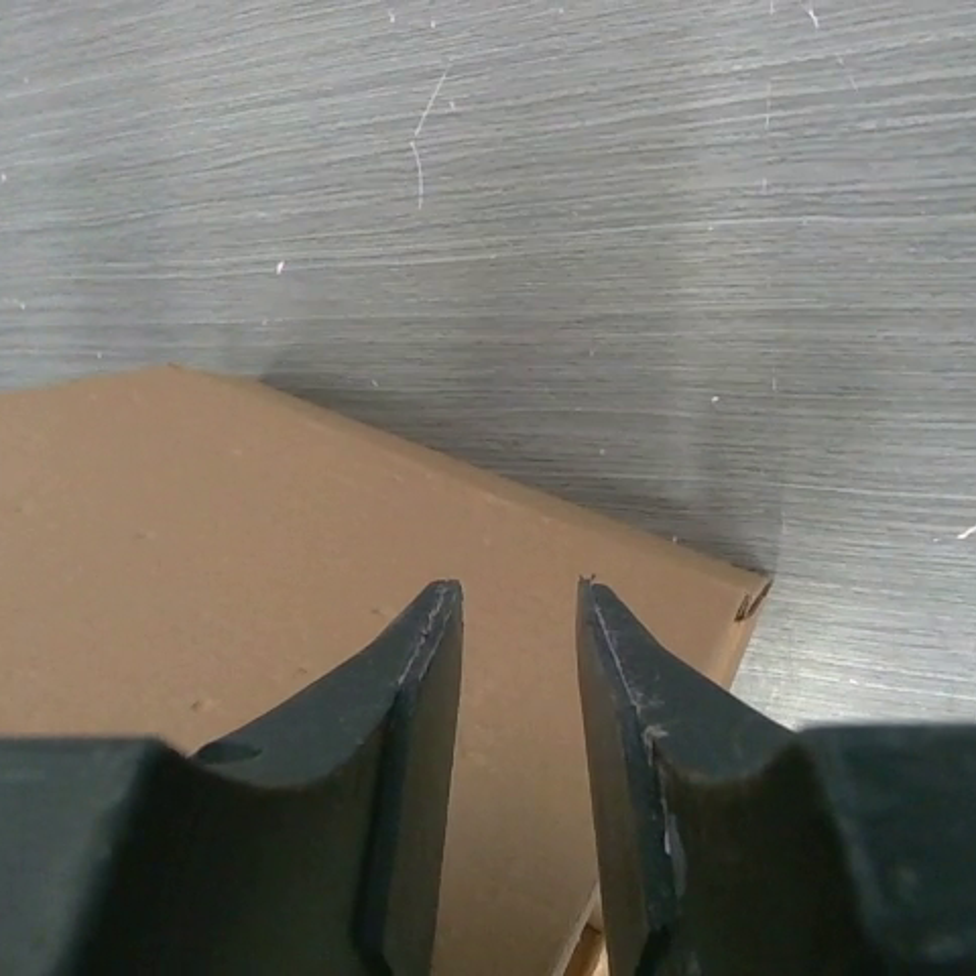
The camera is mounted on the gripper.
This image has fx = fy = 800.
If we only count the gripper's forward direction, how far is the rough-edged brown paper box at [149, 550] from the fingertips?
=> 5.2 cm along the approach axis.
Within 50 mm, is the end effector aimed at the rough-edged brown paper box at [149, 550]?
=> no
